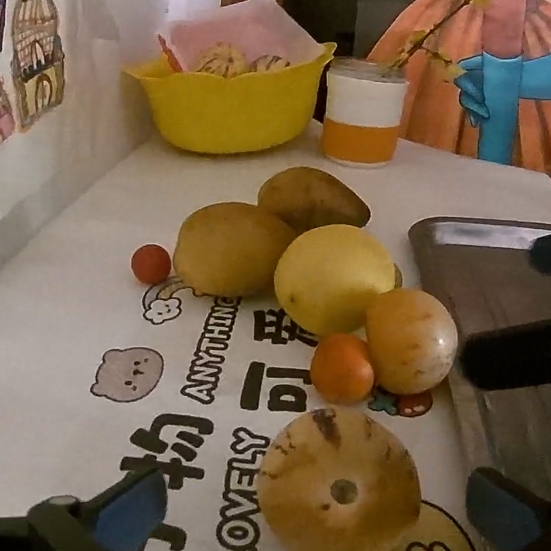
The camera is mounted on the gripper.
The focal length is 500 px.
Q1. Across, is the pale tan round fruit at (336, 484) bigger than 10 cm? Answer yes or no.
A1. No.

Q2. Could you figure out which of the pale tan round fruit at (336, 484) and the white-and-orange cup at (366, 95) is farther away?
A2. white-and-orange cup

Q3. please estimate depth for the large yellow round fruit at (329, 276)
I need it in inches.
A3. 9.0

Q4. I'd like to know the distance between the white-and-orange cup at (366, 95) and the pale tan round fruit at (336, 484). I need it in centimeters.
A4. 41.3

